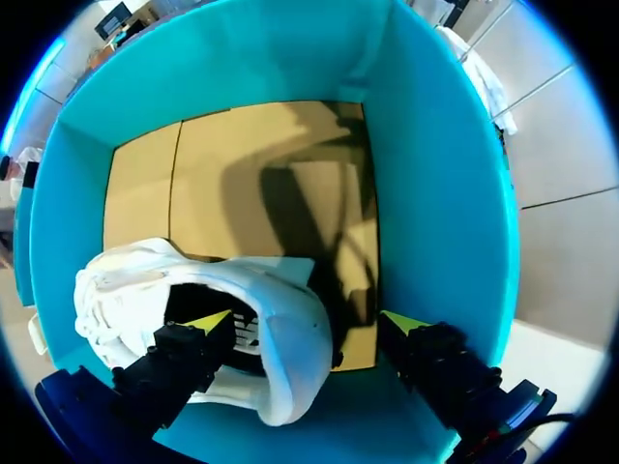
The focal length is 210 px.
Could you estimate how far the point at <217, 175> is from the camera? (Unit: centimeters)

approx. 18.4 centimeters

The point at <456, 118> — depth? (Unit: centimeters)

approx. 6.0 centimeters

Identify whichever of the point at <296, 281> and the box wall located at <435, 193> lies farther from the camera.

the point at <296, 281>

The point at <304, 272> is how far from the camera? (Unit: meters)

approx. 0.151 meters

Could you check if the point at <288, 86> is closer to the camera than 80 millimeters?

nope

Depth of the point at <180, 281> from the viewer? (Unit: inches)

approx. 3.5 inches

